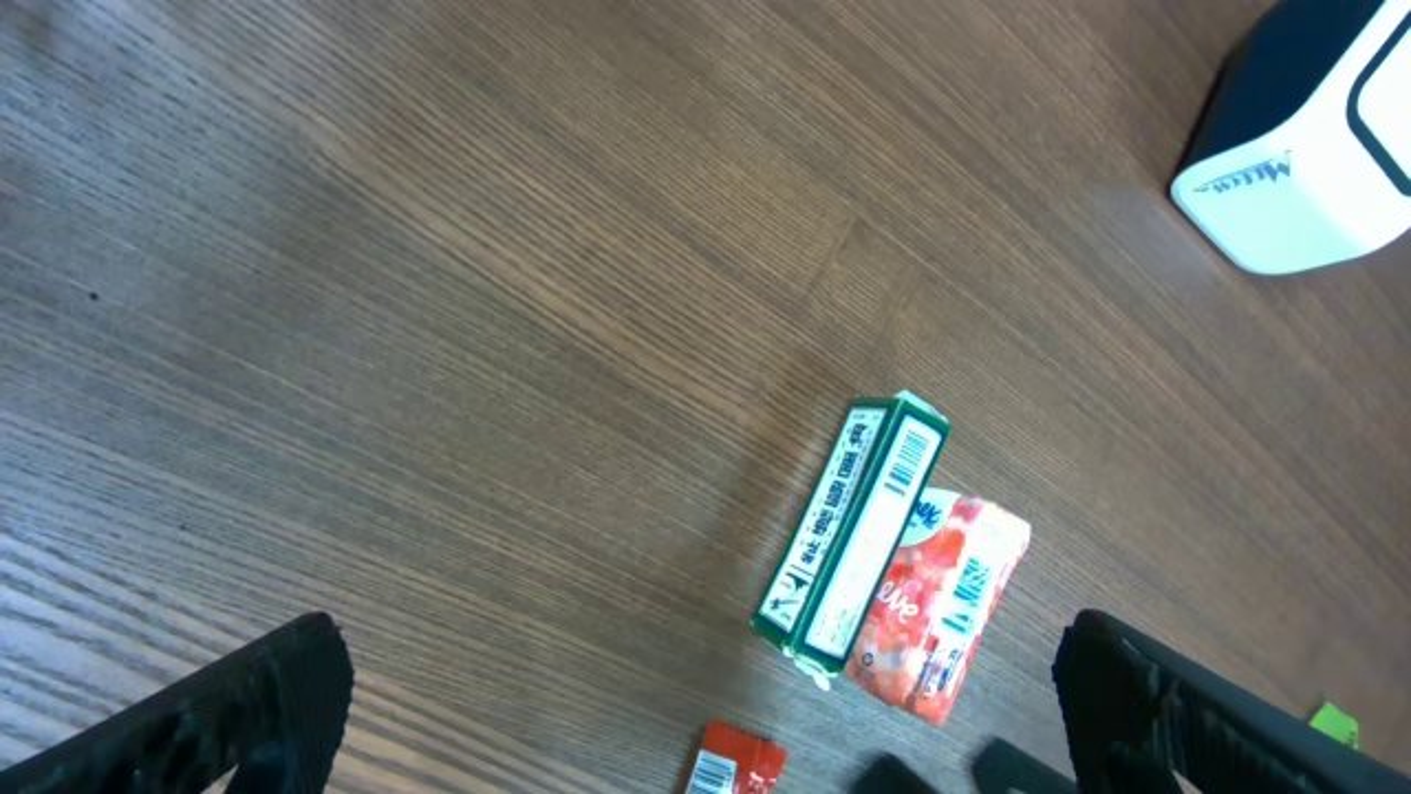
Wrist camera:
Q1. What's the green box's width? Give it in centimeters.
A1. 3.4 cm

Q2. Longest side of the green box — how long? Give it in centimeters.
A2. 9.6 cm

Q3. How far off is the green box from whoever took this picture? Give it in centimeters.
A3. 24.4 cm

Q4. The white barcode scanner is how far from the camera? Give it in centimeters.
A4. 30.8 cm

